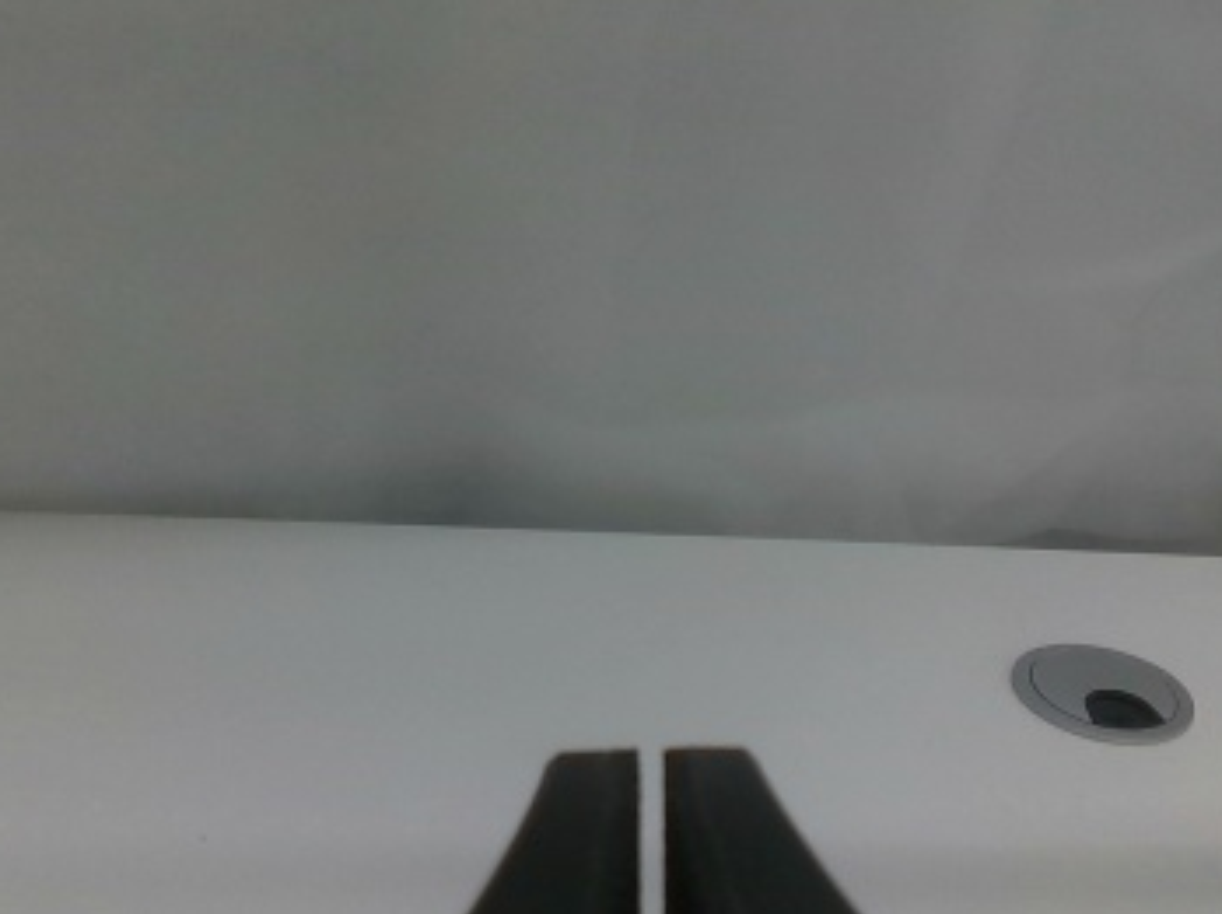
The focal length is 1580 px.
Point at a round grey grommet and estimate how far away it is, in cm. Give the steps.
Location: (1101, 691)
Edges: (1015, 679), (1191, 709)
Size in pixels = √((1191 − 1015)² + (709 − 679)²) = 179 px
Real size ≈ 5.7 cm
Distance from the camera = focal length × real size / size in pixels = 1580 × 5.7 / 179 = 50.3 cm
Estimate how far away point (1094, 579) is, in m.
0.599
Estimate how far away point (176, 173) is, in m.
0.548
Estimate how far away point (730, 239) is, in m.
0.589
